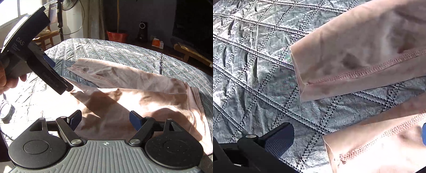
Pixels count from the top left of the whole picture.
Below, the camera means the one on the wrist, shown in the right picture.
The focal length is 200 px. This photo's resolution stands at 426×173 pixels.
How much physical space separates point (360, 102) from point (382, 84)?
0.094 feet

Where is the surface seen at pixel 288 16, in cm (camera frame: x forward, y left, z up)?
(29.2, 5.1, 10.7)

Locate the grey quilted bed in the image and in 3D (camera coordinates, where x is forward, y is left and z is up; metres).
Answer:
[278, 2], at (0.326, 0.077, 0.145)

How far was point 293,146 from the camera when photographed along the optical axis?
19.8 cm

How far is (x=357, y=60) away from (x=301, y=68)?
6.8cm

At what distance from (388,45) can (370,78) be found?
1.82 inches

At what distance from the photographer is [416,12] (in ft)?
0.697

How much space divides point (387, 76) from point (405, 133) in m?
0.062

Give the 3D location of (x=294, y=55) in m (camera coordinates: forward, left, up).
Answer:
(0.250, 0.032, 0.039)

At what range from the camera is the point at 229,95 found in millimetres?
269

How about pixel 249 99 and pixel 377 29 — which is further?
pixel 249 99

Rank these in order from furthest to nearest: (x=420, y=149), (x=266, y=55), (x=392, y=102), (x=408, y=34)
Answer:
1. (x=266, y=55)
2. (x=408, y=34)
3. (x=392, y=102)
4. (x=420, y=149)

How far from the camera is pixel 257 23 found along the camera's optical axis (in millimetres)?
321

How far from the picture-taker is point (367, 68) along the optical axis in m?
0.206

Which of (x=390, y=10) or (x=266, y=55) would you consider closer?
(x=390, y=10)

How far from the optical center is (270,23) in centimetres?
30.4

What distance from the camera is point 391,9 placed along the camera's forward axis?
0.228 meters

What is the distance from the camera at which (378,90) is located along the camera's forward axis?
0.191m
